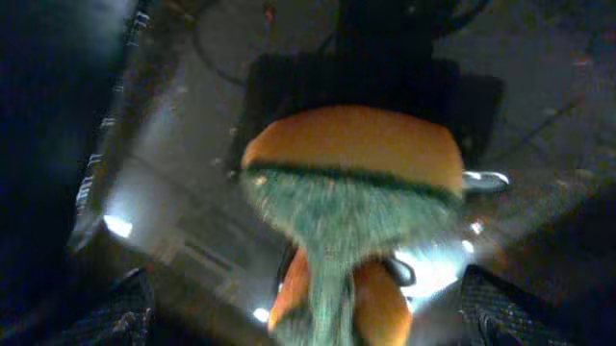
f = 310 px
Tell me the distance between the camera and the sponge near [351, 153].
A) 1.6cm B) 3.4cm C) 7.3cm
C) 7.3cm

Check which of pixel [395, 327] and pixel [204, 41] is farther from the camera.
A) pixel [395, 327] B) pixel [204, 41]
A) pixel [395, 327]

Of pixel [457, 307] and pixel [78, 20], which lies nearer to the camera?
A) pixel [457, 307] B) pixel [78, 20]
B) pixel [78, 20]

